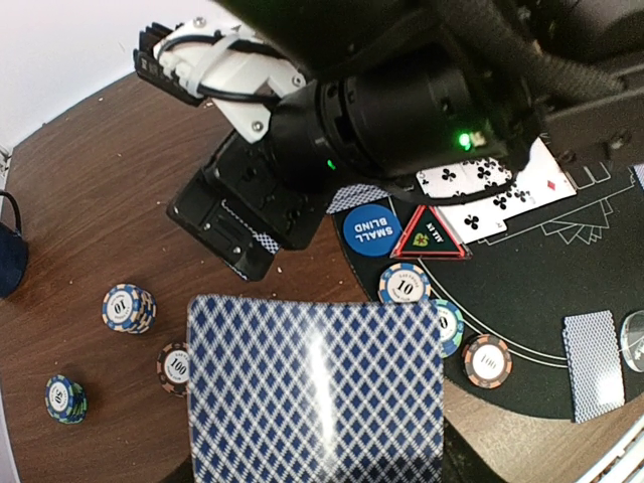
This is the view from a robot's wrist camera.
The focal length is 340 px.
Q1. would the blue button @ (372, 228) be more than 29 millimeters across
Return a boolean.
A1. True

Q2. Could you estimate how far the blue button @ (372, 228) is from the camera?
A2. 0.285 meters

